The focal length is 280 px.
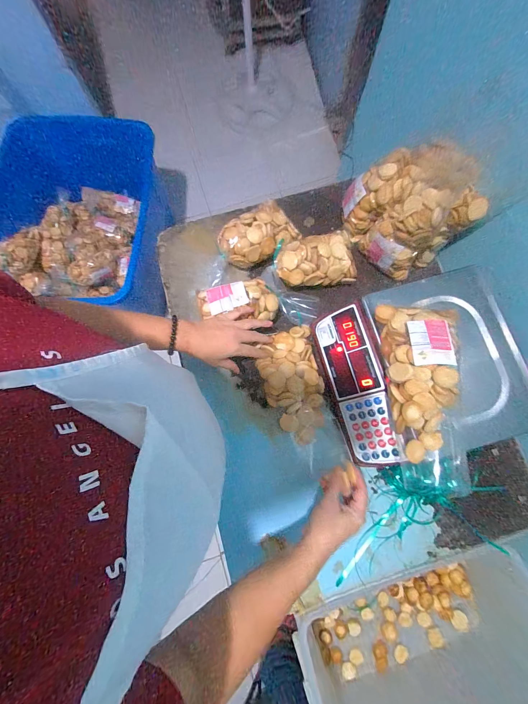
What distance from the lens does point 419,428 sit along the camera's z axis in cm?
43.5

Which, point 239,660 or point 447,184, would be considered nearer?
point 239,660

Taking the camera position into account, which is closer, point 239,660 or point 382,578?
point 239,660

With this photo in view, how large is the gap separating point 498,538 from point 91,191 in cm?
178.0

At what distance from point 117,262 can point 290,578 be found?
115.5cm

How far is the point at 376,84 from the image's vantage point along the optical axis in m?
0.73

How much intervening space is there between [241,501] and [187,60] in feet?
3.64

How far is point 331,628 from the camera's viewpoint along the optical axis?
687 millimetres

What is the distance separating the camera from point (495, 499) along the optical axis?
52.5 centimetres

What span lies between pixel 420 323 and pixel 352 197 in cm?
30.2

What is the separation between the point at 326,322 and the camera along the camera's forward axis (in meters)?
0.54

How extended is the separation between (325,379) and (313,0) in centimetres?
90.0

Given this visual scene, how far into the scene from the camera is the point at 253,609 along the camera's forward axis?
13.30 inches

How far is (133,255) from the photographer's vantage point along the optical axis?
3.284 feet

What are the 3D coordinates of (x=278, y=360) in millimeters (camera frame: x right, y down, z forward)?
(29, 16, 539)

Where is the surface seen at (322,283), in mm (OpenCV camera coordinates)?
(120, -143, 578)

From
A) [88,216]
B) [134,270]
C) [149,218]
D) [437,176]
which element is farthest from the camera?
[88,216]

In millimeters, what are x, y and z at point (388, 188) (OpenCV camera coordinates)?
(224, -296, 503)

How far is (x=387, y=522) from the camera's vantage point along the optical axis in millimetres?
514

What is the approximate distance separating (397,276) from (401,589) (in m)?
0.76

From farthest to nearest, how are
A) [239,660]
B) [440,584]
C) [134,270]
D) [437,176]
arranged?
[134,270]
[440,584]
[437,176]
[239,660]

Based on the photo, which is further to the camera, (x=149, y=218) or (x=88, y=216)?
(x=88, y=216)

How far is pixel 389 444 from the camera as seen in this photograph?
1.578 feet
